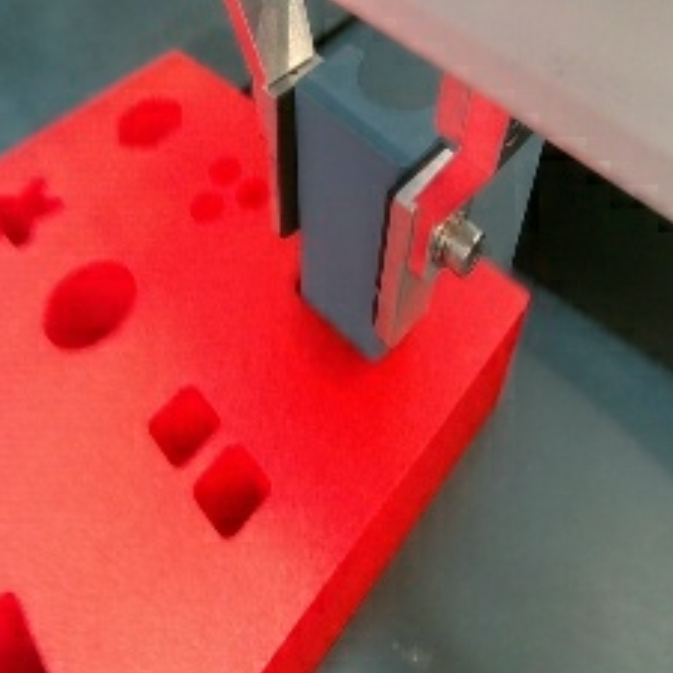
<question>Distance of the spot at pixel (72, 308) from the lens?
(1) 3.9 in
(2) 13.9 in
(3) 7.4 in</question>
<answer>3</answer>
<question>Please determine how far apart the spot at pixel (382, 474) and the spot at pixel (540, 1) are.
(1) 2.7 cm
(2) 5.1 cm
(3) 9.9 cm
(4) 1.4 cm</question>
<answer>3</answer>
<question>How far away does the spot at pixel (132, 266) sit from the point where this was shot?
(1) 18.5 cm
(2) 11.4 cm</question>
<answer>1</answer>
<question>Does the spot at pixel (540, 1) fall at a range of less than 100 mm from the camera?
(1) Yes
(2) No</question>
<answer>1</answer>
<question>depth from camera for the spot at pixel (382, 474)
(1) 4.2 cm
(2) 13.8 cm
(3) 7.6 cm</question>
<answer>2</answer>
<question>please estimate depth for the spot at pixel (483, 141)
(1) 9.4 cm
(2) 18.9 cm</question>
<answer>1</answer>
